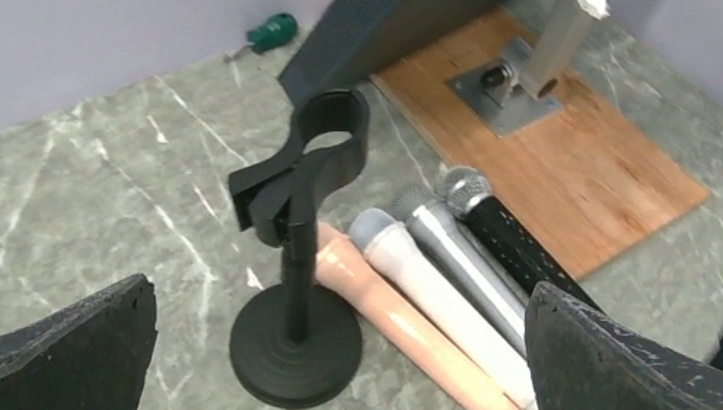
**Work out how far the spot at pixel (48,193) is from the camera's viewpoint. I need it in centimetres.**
approximately 59.7 cm

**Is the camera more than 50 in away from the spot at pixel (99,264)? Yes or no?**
no

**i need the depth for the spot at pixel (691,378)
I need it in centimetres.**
approximately 8.8 cm

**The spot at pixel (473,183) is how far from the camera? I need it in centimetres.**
approximately 59.7 cm

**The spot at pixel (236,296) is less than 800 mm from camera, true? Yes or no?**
yes

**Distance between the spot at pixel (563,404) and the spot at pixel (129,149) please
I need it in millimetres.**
approximately 594 mm

